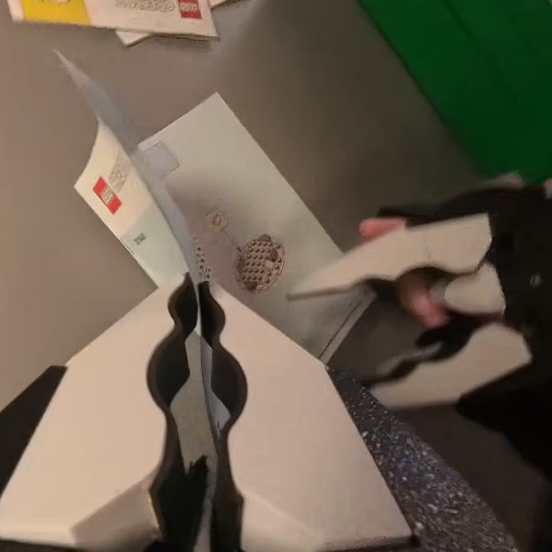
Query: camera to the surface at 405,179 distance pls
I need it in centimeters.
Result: It's 39.5 centimeters away.
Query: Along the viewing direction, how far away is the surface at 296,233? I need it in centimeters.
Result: About 30.7 centimeters from the camera.
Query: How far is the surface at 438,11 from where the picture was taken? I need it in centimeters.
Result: Maybe 39.5 centimeters.
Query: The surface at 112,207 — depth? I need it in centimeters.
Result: It's roughly 21.6 centimeters from the lens.
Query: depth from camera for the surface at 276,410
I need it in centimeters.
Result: 8.4 centimeters.
